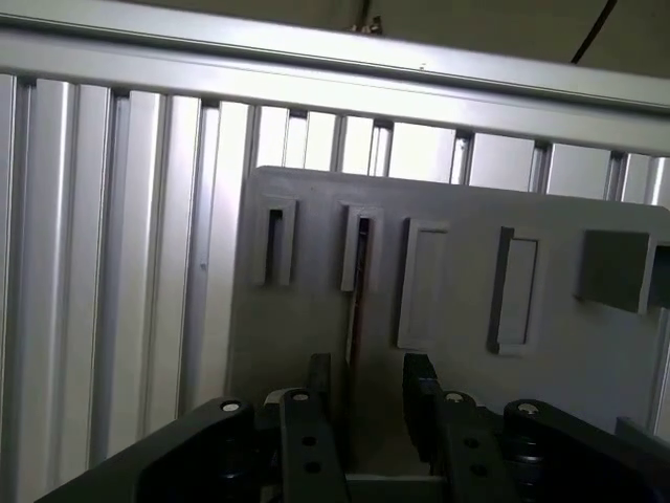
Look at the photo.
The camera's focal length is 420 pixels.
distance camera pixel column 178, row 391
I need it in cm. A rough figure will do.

20 cm

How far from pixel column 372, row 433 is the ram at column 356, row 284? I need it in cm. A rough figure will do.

7 cm

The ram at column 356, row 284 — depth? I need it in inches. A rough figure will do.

7 in

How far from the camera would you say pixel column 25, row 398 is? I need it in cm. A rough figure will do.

19 cm

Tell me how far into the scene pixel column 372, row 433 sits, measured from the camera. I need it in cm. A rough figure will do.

19 cm

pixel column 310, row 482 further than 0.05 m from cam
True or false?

True

